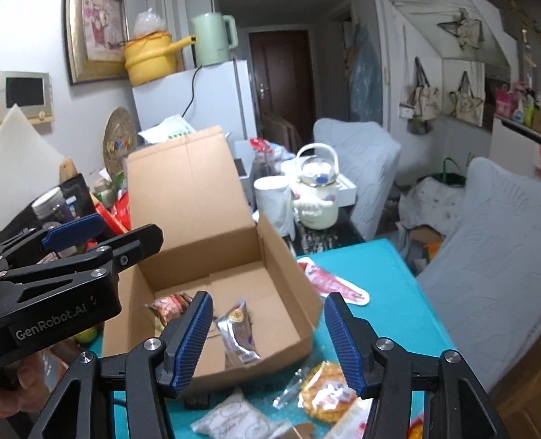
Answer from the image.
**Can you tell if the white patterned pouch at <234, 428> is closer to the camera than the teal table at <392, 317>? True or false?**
True.

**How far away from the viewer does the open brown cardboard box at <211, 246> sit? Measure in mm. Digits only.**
422

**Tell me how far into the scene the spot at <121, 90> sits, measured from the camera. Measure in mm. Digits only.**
833

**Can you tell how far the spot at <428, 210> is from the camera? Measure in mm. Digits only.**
1334

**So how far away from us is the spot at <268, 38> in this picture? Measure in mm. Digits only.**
2945

